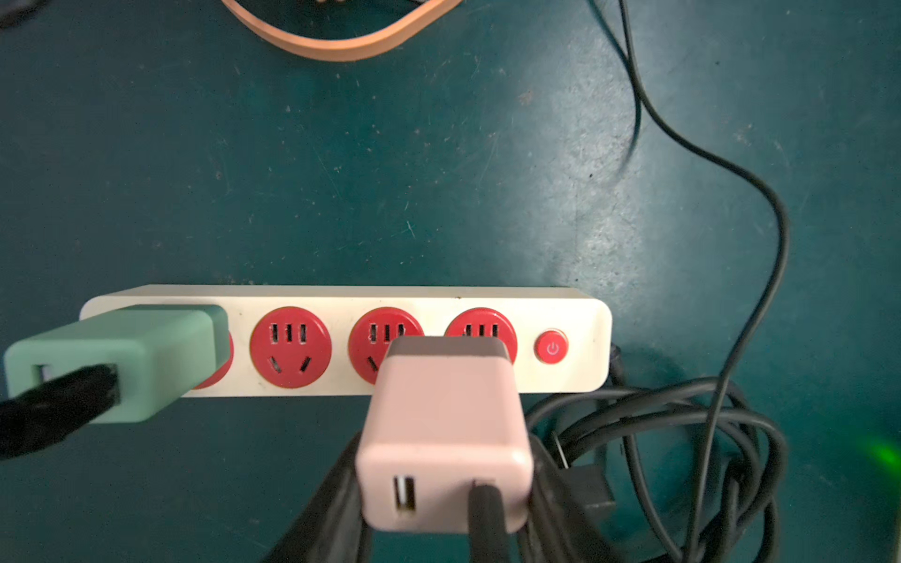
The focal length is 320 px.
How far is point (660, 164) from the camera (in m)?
0.181
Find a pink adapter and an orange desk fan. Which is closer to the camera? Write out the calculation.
Pink adapter: at (446, 437), depth ≈ 7.1 cm
Orange desk fan: at (361, 48), depth ≈ 15.7 cm
Compare the depths: 7.1 < 15.7
Closer to the camera: pink adapter
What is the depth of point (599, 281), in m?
0.185
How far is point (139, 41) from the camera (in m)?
0.154
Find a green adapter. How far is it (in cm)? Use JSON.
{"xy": [164, 345], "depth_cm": 10.5}
